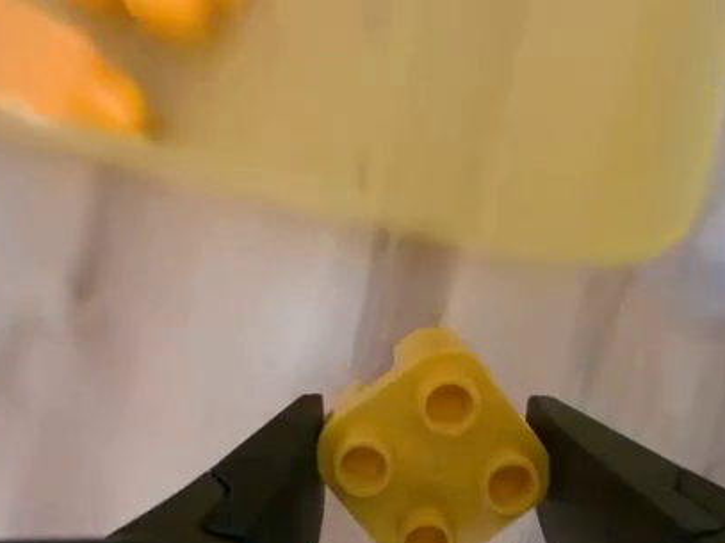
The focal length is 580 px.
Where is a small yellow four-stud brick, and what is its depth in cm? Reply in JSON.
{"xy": [428, 467], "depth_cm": 8.8}
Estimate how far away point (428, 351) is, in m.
0.090
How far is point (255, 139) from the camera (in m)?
0.200
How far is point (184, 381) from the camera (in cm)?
19.9
